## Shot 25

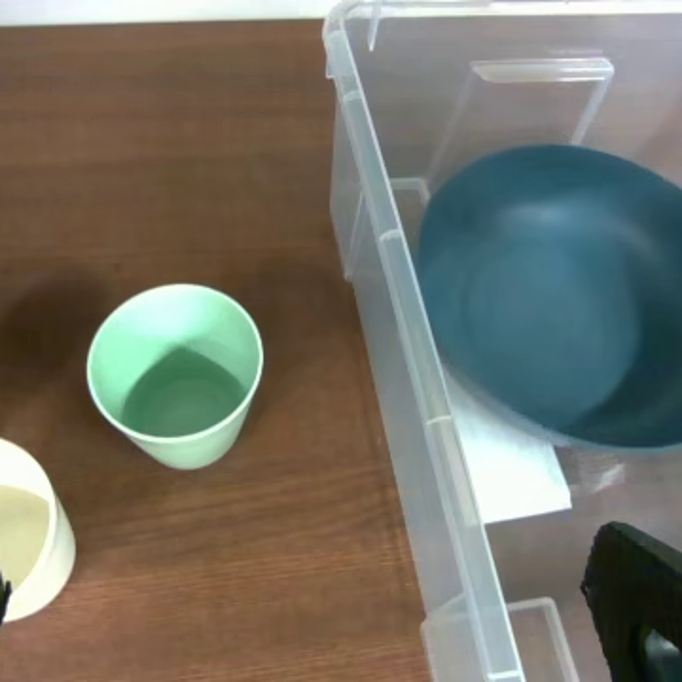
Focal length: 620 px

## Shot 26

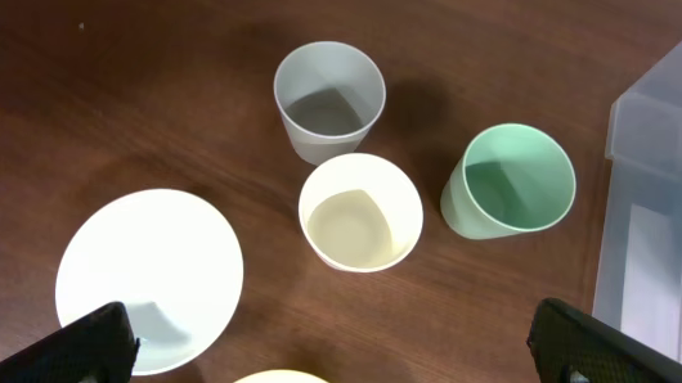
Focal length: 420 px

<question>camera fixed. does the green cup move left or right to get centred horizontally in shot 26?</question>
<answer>left</answer>
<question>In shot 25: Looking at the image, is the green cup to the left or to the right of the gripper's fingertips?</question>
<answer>left</answer>
